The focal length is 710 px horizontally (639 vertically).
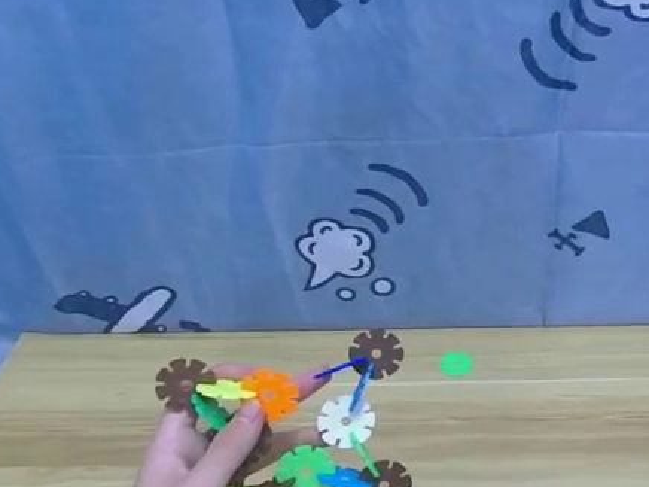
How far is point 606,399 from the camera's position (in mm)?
600

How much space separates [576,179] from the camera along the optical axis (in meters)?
0.574

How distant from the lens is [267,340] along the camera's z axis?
74.0 cm

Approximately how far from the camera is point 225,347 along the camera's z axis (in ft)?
2.453

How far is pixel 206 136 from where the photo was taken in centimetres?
61.1

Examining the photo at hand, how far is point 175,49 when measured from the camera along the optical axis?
56.1 cm

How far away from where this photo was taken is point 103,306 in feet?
2.469

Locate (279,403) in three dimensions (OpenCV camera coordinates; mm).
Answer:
(-23, 98, 407)

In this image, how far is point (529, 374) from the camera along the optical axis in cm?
63.6

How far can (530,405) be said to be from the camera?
2.002 feet
